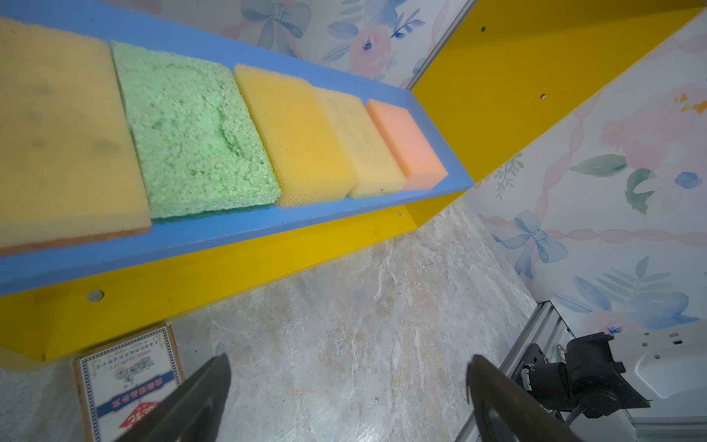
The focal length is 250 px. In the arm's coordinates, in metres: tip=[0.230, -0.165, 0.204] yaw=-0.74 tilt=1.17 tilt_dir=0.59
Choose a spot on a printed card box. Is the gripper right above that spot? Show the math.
Printed card box: at (126, 378)
Spot straight below the gripper: (243, 404)
Offset right in the picture ≈ -0.092 m
Offset up in the picture ≈ 0.013 m
Picture right, in the arm's axes = (cos(yaw), sin(yaw)) = (cos(-0.74), sin(-0.74)) = (0.738, -0.674)
Picture up, in the arm's axes = (-sin(yaw), cos(yaw)) = (0.674, 0.738)
Move = offset right · picture right + offset up · picture up = -0.092 · (0.738, -0.674) + 0.013 · (0.674, 0.738) = (-0.059, 0.072) m
Target = tip + move = (0.230, -0.165) + (-0.059, 0.072) = (0.171, -0.093) m
Length of the move = √((-0.059)² + 0.072²) = 0.093 m
Lined up (within 0.02 m)? 0.093 ≥ 0.02, so no
